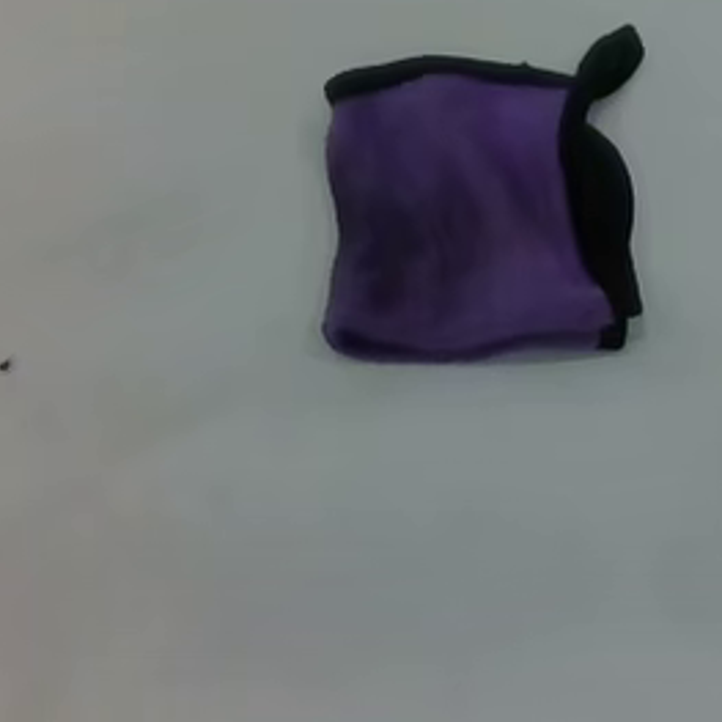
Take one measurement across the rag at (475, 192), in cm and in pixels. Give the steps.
Real size ~ 10.7 cm
Edges: (332, 191), (634, 194)
Size in the image = sqrt((634 - 332)**2 + (194 - 191)**2) = 302 px
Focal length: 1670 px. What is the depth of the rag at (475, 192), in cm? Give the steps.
Depth = focal length * real size / size in the image = 1670 * 10.7 / 302 = 59.2 cm
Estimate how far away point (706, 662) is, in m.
0.502
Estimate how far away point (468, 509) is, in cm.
53.4
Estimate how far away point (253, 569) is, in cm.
52.8
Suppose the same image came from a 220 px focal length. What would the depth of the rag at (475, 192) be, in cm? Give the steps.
Depth = focal length * real size / size in the image = 220 * 10.7 / 302 = 7.8 cm
